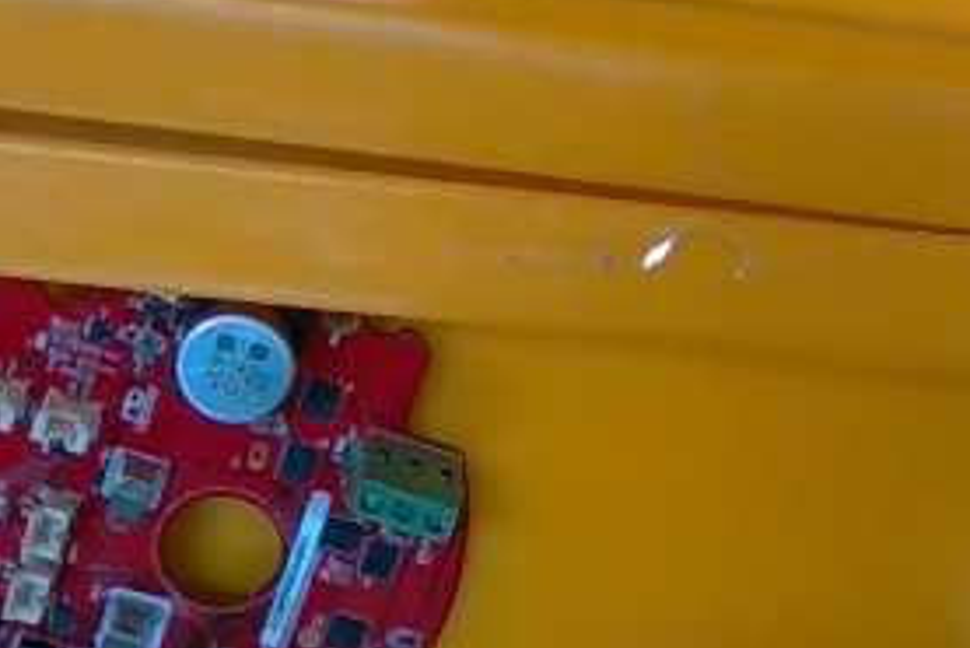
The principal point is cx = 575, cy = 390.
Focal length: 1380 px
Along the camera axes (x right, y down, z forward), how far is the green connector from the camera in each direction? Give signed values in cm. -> (-2.5, 1.5, 20.3)
